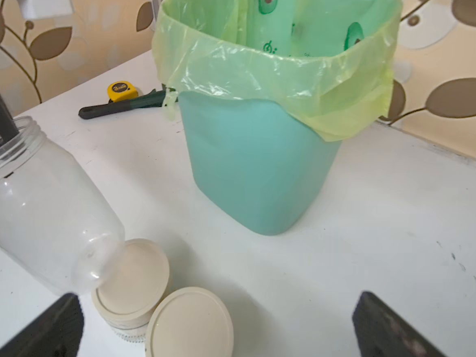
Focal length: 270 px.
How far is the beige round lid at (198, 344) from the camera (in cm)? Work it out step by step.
Real size ~ 7.9 cm
Opposite edges: (145, 338), (232, 349)
Size in the image = sqrt((232 - 145)**2 + (349 - 338)**2) = 88 px
Distance = focal length * real size / size in the image = 270 * 7.9 / 88 = 24.2 cm
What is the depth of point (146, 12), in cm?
82.0
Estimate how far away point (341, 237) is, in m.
0.390
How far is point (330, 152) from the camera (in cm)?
31.4
